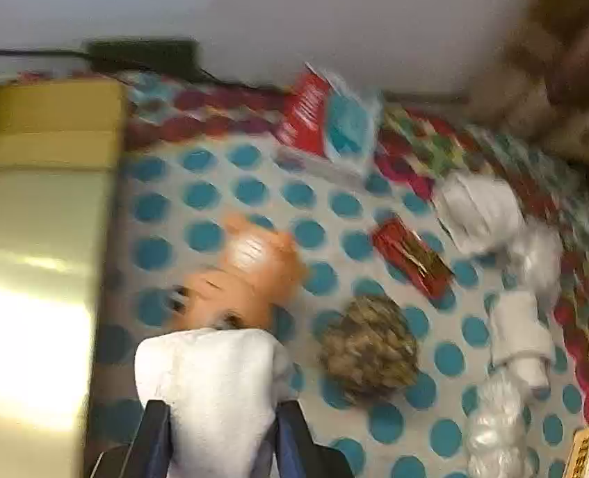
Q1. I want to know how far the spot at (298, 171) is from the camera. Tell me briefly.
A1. In this image, the depth of the spot at (298, 171) is roughly 31.1 cm.

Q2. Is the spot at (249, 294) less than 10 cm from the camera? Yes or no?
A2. No.

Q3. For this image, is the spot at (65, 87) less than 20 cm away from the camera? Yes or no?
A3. No.

